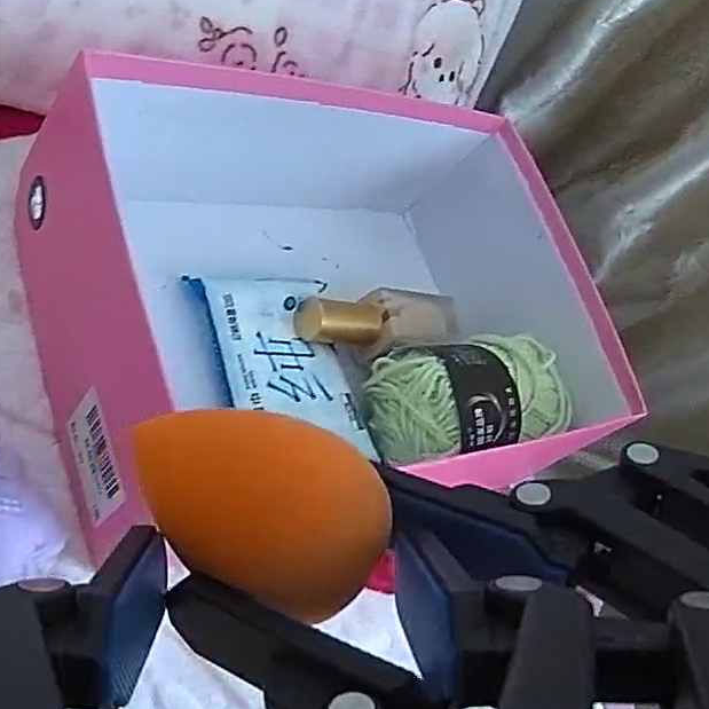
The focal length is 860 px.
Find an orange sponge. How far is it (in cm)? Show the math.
Position in the image: (262, 514)
Edge pixels: (130, 440), (381, 557)
Span in the image = √((381 − 130)² + (557 − 440)²) = 277 px
Actual span ≈ 5.3 cm
Depth = focal length × actual span ÷ span in the image = 860 × 5.3 ÷ 277 = 16.5 cm
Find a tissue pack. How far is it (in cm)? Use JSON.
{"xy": [280, 363], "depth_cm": 44.0}
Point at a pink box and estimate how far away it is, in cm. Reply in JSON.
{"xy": [85, 283], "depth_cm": 34.1}
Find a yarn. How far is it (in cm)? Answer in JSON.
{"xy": [469, 392], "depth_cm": 43.3}
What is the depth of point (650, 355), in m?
0.774
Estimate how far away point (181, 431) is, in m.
0.161
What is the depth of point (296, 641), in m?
0.133
